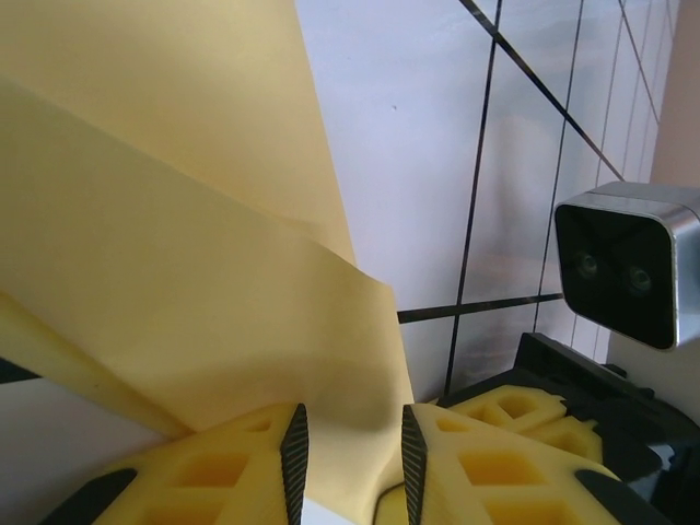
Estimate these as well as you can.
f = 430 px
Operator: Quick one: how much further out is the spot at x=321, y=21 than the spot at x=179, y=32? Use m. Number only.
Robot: 0.02
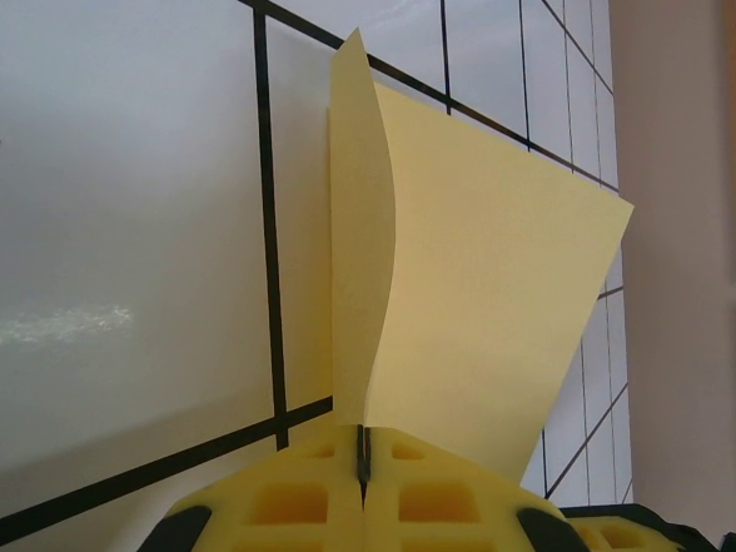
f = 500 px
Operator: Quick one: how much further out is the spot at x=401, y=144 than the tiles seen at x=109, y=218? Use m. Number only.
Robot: 0.04
